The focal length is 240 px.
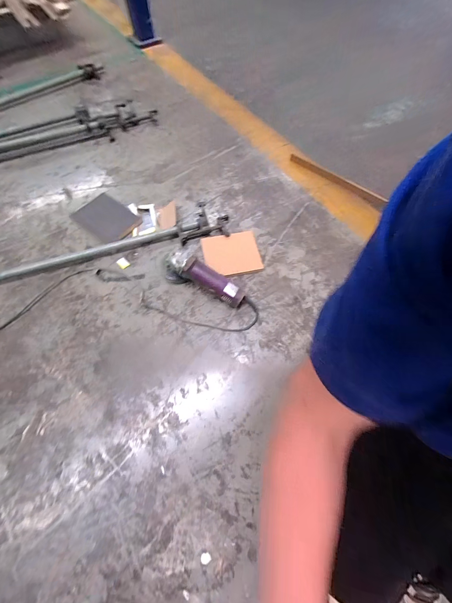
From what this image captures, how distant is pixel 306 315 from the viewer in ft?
2.485

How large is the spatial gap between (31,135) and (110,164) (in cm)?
36.3

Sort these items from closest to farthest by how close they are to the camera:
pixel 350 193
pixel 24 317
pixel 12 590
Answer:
1. pixel 12 590
2. pixel 24 317
3. pixel 350 193

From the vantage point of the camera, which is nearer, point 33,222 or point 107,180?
point 33,222

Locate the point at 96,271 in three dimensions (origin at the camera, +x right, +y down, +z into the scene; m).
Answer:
(-0.428, -0.100, 0.799)

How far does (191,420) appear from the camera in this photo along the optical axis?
62.5cm

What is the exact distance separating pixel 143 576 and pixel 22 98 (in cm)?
190.8

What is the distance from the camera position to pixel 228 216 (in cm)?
90.7

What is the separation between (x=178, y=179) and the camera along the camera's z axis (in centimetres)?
100.4

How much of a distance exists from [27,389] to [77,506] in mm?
316

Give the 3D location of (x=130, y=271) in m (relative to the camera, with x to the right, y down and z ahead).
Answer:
(-0.318, -0.101, 0.805)

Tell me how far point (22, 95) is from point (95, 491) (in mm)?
1720

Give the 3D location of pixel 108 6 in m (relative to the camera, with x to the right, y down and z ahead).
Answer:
(-0.766, -1.918, 1.573)

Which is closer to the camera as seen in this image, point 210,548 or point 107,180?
point 210,548

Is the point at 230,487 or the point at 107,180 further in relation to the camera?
the point at 107,180

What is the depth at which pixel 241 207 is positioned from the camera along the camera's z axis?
94.1cm

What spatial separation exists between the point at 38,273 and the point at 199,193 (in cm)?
63.1

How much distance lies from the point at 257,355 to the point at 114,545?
0.525 m

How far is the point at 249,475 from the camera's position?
1.902 feet

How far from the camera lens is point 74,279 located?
2.576ft

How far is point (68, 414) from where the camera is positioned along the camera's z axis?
0.625 metres

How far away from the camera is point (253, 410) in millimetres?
641

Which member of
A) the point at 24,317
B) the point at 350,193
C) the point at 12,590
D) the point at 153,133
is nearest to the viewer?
the point at 12,590
